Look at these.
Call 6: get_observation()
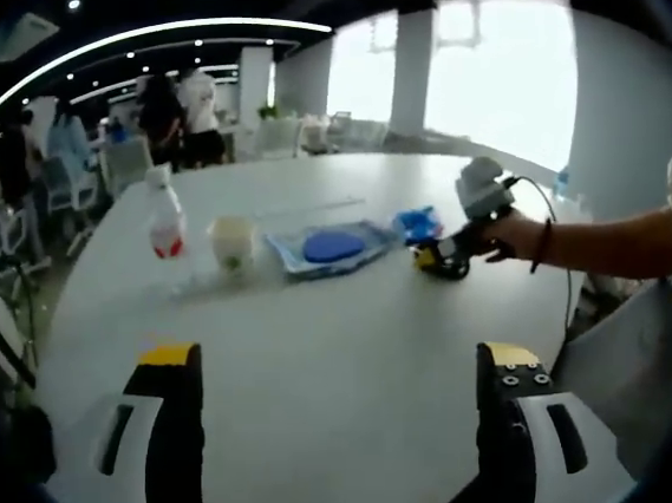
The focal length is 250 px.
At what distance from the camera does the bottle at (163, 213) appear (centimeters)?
24.5
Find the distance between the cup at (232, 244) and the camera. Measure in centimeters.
29.2
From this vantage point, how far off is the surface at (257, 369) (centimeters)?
22.6
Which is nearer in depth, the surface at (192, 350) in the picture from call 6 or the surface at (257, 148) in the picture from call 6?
surface at (192, 350) in the picture from call 6
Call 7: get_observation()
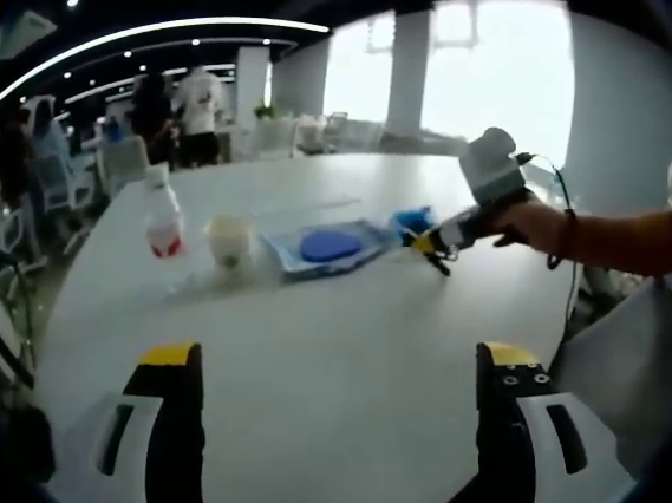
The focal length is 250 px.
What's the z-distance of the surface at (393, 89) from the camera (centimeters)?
269.2
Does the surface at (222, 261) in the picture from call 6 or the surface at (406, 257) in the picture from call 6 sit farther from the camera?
surface at (406, 257) in the picture from call 6
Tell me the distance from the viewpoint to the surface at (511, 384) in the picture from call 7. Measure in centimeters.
6.6
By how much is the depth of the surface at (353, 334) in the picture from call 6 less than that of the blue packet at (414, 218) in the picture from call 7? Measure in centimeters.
21.4
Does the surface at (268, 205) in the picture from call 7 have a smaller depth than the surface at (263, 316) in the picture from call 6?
No.
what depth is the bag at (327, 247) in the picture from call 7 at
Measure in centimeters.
41.2
